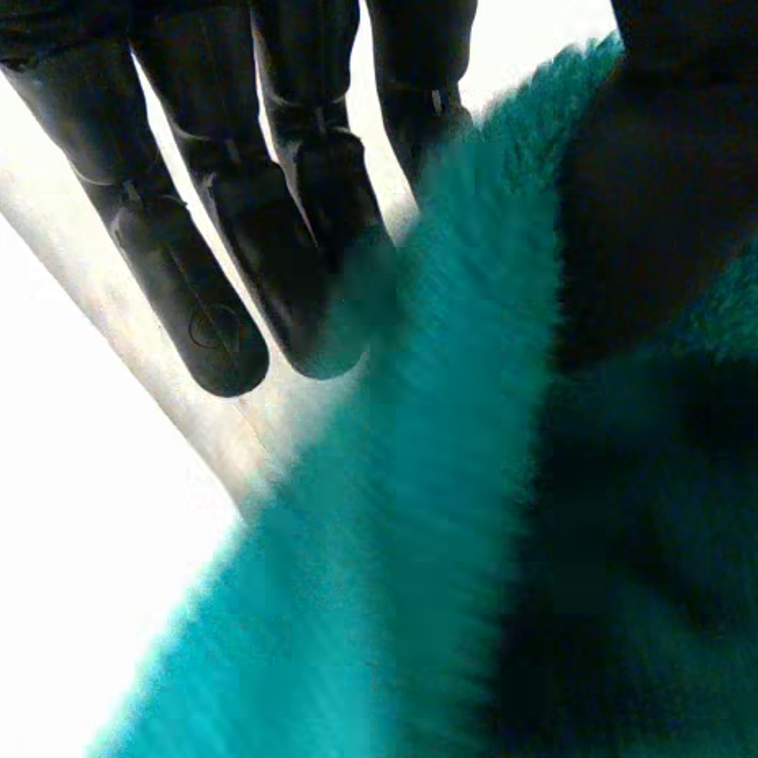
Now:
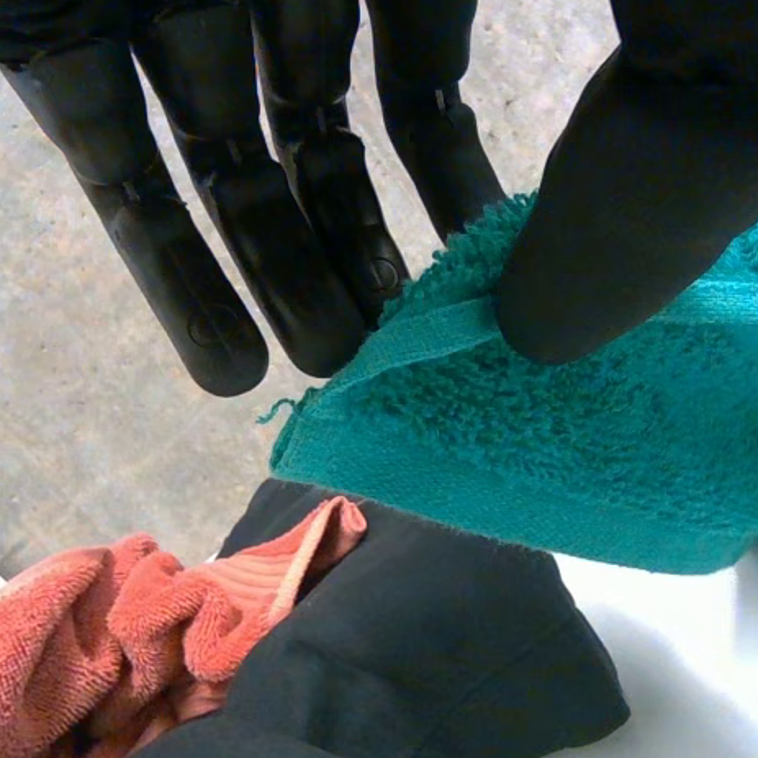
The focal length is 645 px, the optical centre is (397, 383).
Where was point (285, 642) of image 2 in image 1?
out of view
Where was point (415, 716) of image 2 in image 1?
out of view
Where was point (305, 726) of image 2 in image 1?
out of view
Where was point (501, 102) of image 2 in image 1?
out of view
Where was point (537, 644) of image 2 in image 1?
out of view
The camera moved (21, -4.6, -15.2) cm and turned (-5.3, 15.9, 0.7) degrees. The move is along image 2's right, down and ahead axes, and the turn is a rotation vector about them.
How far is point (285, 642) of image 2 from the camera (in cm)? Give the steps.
Same point in image 1: out of view, so can't triangulate
Depth ≈ 22.4 cm
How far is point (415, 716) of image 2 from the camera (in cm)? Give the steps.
Same point in image 1: out of view, so can't triangulate
Depth ≈ 21.6 cm
